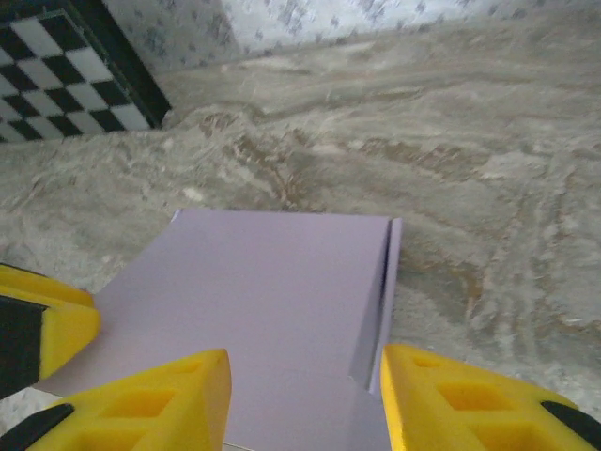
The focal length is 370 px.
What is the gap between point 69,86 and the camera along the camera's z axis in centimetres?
46.7

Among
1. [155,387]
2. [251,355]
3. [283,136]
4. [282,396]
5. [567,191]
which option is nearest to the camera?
[155,387]

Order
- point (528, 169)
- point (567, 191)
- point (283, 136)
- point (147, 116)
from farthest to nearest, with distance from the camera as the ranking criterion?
point (147, 116), point (283, 136), point (528, 169), point (567, 191)

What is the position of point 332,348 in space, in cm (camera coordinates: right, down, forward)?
(1.7, 6.6, 19.7)

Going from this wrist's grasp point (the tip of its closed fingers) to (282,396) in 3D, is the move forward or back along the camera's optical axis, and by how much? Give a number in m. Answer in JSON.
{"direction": "forward", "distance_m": 0.086}

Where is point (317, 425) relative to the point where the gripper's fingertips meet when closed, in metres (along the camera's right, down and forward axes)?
(0.006, 0.055, 0.073)

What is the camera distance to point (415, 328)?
0.268 m

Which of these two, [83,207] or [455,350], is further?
[83,207]

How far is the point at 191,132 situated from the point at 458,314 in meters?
0.385

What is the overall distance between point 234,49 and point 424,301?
19.24 inches

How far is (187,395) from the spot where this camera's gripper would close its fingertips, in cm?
3.4

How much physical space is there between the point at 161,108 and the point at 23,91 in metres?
0.183

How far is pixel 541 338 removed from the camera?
24.3 cm

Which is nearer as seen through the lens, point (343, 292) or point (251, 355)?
point (251, 355)

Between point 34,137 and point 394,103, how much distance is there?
0.546m

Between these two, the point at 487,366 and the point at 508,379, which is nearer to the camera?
the point at 508,379

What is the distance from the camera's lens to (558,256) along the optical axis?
0.888 ft

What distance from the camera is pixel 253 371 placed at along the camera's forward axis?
19.2cm

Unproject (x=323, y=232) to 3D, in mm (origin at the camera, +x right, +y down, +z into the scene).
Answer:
(17, 5, 288)

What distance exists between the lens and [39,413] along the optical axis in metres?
0.063

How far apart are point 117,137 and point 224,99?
164 mm

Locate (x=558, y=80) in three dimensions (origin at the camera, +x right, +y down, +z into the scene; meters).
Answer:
(0.260, -0.147, 0.368)

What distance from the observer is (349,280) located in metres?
0.238

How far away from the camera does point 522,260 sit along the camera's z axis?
0.275 meters

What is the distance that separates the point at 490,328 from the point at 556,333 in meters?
0.040

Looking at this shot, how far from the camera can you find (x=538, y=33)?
0.414m

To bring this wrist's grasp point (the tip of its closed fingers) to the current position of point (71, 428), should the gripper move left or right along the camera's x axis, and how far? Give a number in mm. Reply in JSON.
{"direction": "left", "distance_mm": 38}
